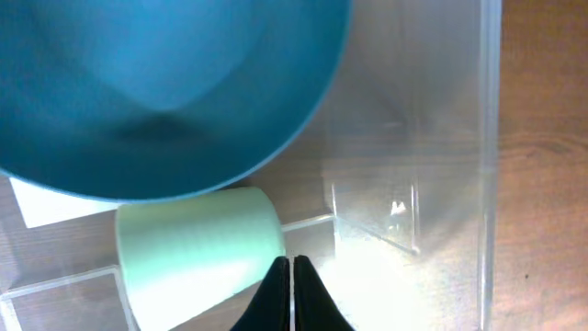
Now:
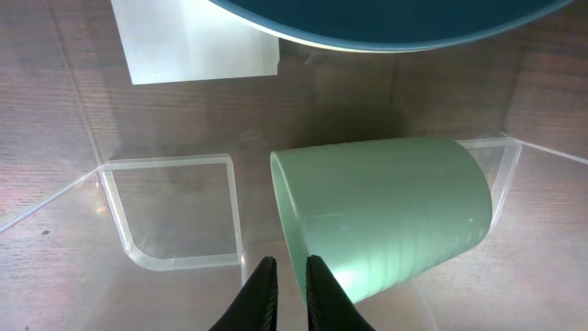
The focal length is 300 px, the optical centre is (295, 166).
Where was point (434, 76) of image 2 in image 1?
[262, 183]
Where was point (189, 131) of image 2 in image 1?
[81, 252]
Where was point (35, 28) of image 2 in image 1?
out of view
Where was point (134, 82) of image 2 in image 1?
[28, 226]
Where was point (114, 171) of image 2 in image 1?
[13, 298]
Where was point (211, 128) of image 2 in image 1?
[99, 247]
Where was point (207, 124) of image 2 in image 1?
[95, 245]
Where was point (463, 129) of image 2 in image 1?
[296, 213]
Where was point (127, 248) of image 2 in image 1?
out of view
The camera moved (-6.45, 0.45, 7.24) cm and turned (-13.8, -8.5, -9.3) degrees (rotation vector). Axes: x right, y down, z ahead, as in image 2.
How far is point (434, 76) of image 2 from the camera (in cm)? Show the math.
Same point in image 1: (262, 183)
Lens distortion: small
Without the rotation = (262, 183) rotated by (13.8, 8.5, 9.3) degrees = (310, 108)
Shift in x = 310 - 434 = -124 px
Pixels from centre = 310 - 295 = 15 px
Depth = (focal length * move right - pixels from centre * move ahead) / shift = (300 * (-6.45) - 15 * 7.24) / (-124) = (-1935 - 108.6) / (-124) = -2043.6 / (-124) = 16.5 cm
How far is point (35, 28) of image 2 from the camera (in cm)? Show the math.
Same point in image 1: out of view, so can't triangulate
Depth ≈ 13.5 cm
